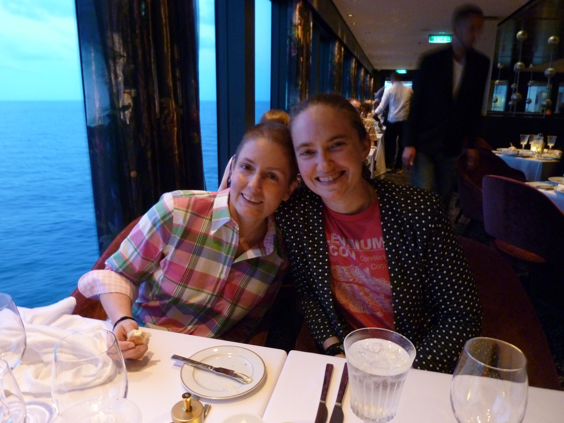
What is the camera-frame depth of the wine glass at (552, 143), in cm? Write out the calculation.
Edges: (549, 135), (549, 152)
Real size parallel to the image plane ~ 15.7 cm
Size in the image = 152 - 135 = 17 px
Focal length ~ 410 px
Distance = focal length * real size / size in the image = 410 * 15.7 / 17 = 378.6 cm
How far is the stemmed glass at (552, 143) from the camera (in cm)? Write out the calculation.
Edges: (549, 135), (549, 152)
Real size parallel to the image plane ~ 15.8 cm
Size in the image = 152 - 135 = 17 px
Distance = focal length * real size / size in the image = 410 * 15.8 / 17 = 381.1 cm
